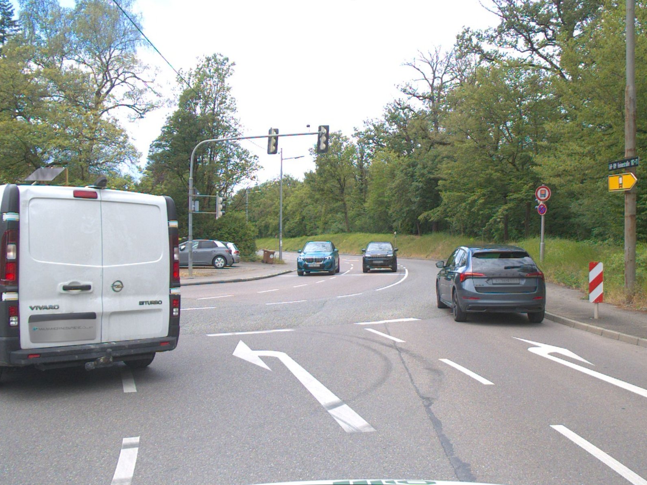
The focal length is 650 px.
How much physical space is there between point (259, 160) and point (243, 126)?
429cm

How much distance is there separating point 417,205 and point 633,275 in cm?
5360

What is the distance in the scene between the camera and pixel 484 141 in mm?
49280

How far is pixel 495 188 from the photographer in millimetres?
45113

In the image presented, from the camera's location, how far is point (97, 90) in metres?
44.7

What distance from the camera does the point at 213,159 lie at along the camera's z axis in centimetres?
4830

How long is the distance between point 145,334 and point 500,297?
7027 millimetres

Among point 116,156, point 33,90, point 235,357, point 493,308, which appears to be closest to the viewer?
point 235,357

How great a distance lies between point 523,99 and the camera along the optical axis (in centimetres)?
4529

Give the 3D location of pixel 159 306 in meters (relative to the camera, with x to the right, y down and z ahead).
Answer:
(-1.65, 0.62, 6.67)

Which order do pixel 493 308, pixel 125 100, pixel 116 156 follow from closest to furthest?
1. pixel 493 308
2. pixel 116 156
3. pixel 125 100

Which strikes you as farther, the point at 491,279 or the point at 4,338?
the point at 491,279

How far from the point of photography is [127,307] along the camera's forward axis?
21.3 ft

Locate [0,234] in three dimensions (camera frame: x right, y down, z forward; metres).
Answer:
(-2.97, -0.07, 6.12)

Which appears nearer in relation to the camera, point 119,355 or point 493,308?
point 119,355

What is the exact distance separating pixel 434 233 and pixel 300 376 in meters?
60.7

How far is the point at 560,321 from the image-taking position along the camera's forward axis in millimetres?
12701

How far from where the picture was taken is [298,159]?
48752 millimetres

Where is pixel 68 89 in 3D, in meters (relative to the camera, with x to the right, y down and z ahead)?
(-15.61, -8.94, 40.63)

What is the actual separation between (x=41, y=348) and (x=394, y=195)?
74.2 metres

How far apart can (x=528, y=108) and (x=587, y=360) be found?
37.3m

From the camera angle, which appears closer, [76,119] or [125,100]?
[76,119]

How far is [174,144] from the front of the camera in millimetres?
45441
